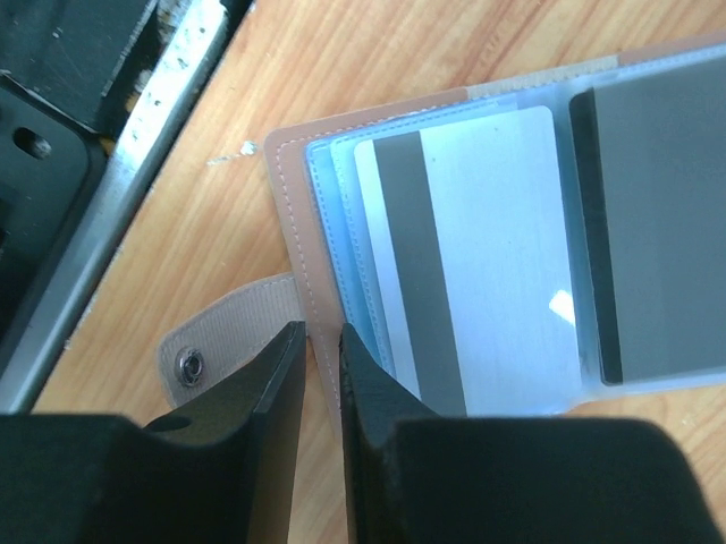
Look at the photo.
Pixel column 273, row 426 and pixel column 422, row 289: which is further from the camera? Use a full sentence. Comparing how far pixel column 273, row 426 and pixel column 422, row 289 are from the camera, the farther is pixel column 422, row 289.
Please tell me the depth of pixel column 499, row 78 as seen from the camera. Report lengths in m. No need to be exact. Use a full sentence. Pixel column 499, row 78 appears at a camera distance of 0.14 m.
What is the distance between pixel column 287, row 41 and pixel column 273, row 426, measured point to point, in m? No need to be exact. Use a full sentence. The distance of pixel column 287, row 41 from pixel column 273, row 426 is about 0.11 m.
Distance, pixel column 59, row 68 to pixel column 422, row 289, in m? No need to be exact. Use a full sentence. From pixel column 59, row 68 to pixel column 422, row 289 it is 0.12 m.
Can you estimate how far pixel column 524, row 363 is from pixel column 499, row 78, in m? No need to be exact. Use a full sentence. The estimated distance from pixel column 524, row 363 to pixel column 499, row 78 is 0.08 m.
